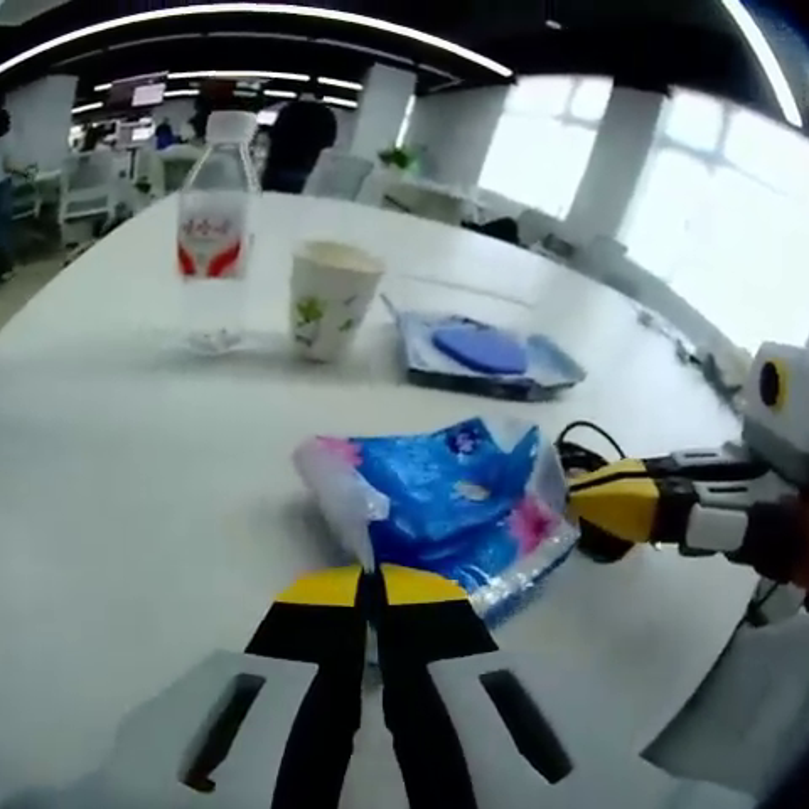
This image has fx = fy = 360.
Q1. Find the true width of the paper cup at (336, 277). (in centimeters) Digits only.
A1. 5.8

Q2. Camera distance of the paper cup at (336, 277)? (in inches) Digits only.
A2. 8.9

